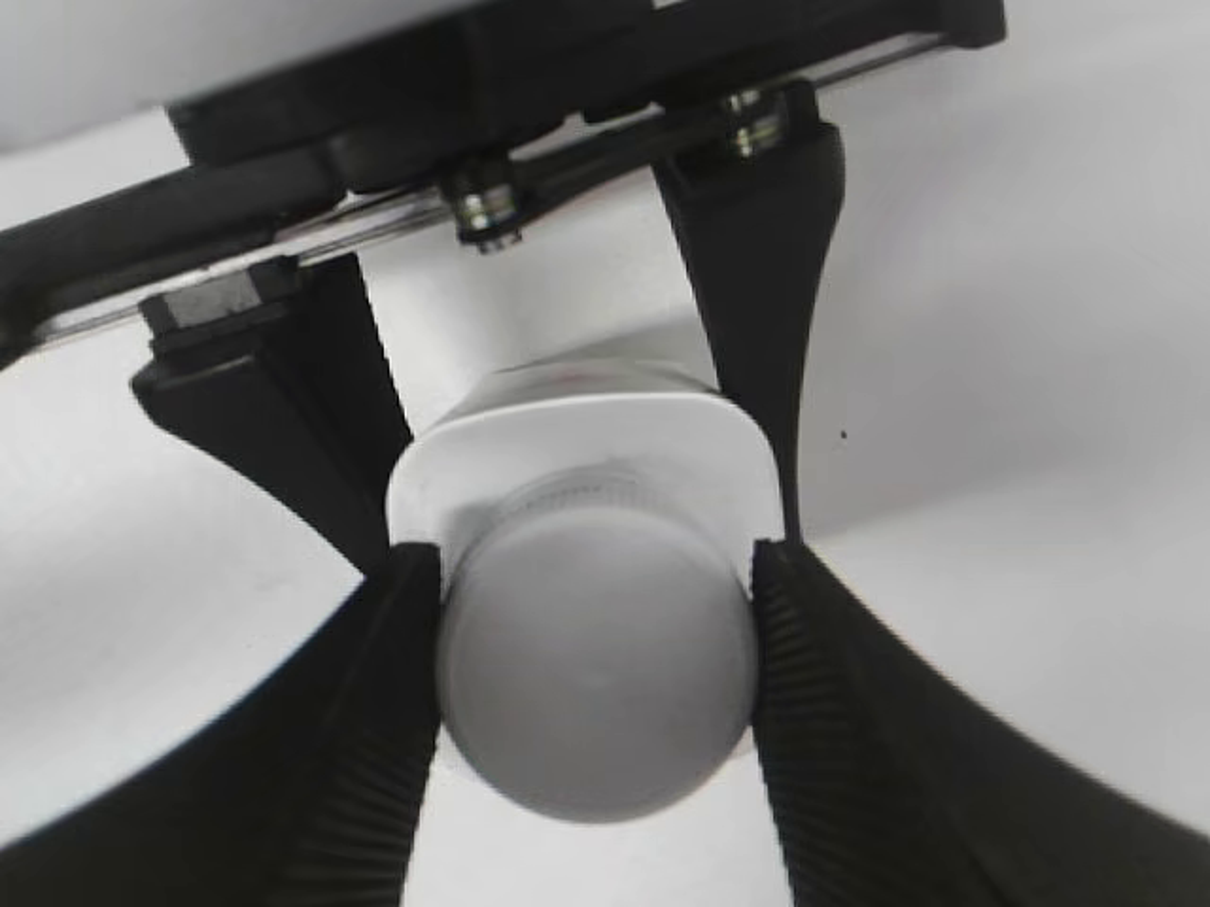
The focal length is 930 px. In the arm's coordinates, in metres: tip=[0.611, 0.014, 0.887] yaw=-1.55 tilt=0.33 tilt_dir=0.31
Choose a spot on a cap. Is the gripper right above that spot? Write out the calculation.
Cap: at (596, 669)
Where the gripper would land: (599, 614)
Error right in the picture ≈ 0.002 m
Error up in the picture ≈ 0.002 m
Picture right, in the arm's axes = (cos(yaw), sin(yaw)) = (cos(-1.55), sin(-1.55)) = (0.021, -1.000)
Picture up, in the arm's axes = (-sin(yaw), cos(yaw)) = (1.000, 0.021)
Move = error right × picture right + error up × picture up = 0.002 × (0.021, -1.000) + 0.002 × (1.000, 0.021) = (0.002, -0.002) m
Goal = tip + move = (0.611, 0.014) + (0.002, -0.002) = (0.613, 0.012) m
Length of the move = √(0.002² + (-0.002)²) = 0.003 m
Lined up (within 0.02 m)? 0.003 < 0.02, so yes
